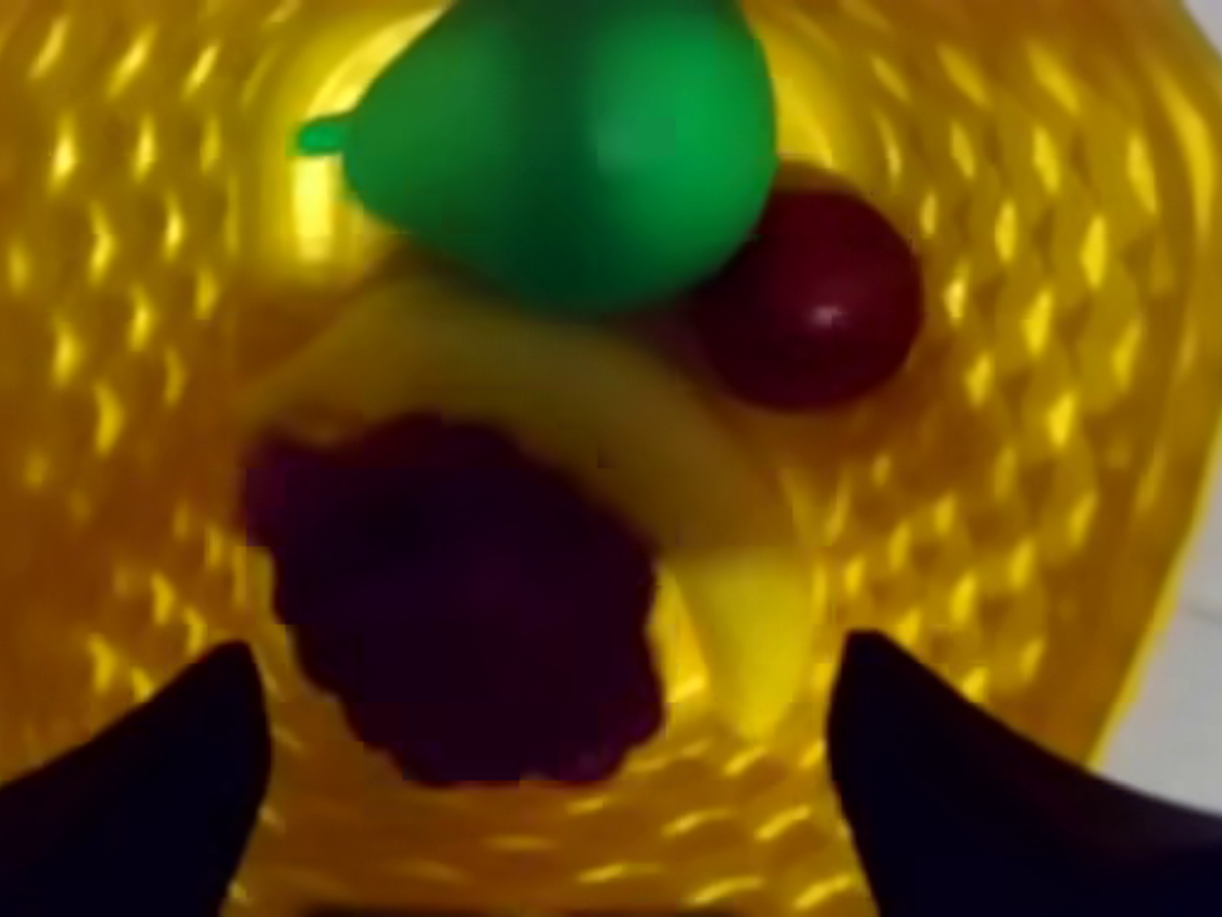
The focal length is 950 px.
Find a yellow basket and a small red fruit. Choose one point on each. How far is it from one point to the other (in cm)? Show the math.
Yellow basket: pixel (8, 488), depth: about 11.5 cm
Small red fruit: pixel (815, 293), depth: about 16.4 cm
Offset in the image plane: about 12.6 cm
Depth offset = 16.4 - 11.5 = 4.9 cm
Straight-line distance = sqrt(offset in the image plane^2 + depth offset^2) = sqrt(12.6^2 + 4.9^2) = 13.5 cm
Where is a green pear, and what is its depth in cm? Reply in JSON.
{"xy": [557, 137], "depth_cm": 13.4}
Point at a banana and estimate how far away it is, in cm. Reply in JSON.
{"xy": [715, 562], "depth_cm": 19.0}
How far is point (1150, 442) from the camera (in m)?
0.13
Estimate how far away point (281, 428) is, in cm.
18.1
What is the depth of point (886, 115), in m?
0.17
